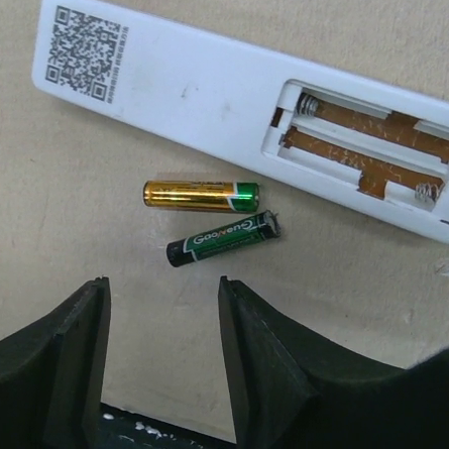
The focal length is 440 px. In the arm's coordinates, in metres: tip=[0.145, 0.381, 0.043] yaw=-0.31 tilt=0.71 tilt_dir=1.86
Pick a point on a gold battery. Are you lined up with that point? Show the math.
Gold battery: pixel (182, 196)
Where the gripper would land if it went straight down: (191, 267)
Offset right in the picture ≈ -0.003 m
Offset up in the picture ≈ 0.028 m
Picture right, in the arm's axes = (cos(yaw), sin(yaw)) = (cos(-0.31), sin(-0.31)) = (0.952, -0.305)
Picture up, in the arm's axes = (-sin(yaw), cos(yaw)) = (0.305, 0.952)
Move = offset right × picture right + offset up × picture up = -0.003 × (0.952, -0.305) + 0.028 × (0.305, 0.952) = (0.006, 0.028) m
New position = tip + move = (0.145, 0.381) + (0.006, 0.028) = (0.151, 0.409) m
Length of the move = √(0.006² + 0.028²) = 0.029 m
Lined up (within 0.02 m)? 0.029 ≥ 0.02, so no
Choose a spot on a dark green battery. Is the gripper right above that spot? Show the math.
Dark green battery: pixel (255, 229)
Where the gripper would land if it went straight down: (191, 267)
Offset right in the picture ≈ 0.024 m
Offset up in the picture ≈ 0.019 m
Picture right, in the arm's axes = (cos(yaw), sin(yaw)) = (cos(-0.31), sin(-0.31)) = (0.952, -0.305)
Picture up, in the arm's axes = (-sin(yaw), cos(yaw)) = (0.305, 0.952)
Move = offset right × picture right + offset up × picture up = 0.024 × (0.952, -0.305) + 0.019 × (0.305, 0.952) = (0.029, 0.011) m
New position = tip + move = (0.145, 0.381) + (0.029, 0.011) = (0.174, 0.392) m
Length of the move = √(0.029² + 0.011²) = 0.031 m
Lined up (within 0.02 m)? 0.031 ≥ 0.02, so no
